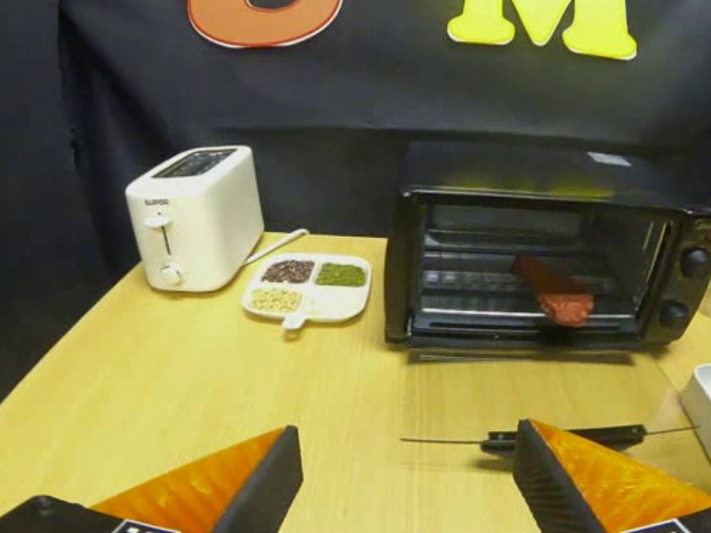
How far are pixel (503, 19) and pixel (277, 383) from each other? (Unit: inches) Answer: 25.9 in
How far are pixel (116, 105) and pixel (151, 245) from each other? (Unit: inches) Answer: 14.2 in
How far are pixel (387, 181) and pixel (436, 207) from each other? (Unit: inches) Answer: 12.7 in
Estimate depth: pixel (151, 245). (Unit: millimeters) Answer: 526 mm
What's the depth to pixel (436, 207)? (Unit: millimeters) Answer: 400 mm
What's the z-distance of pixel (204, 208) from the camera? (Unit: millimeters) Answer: 509 mm
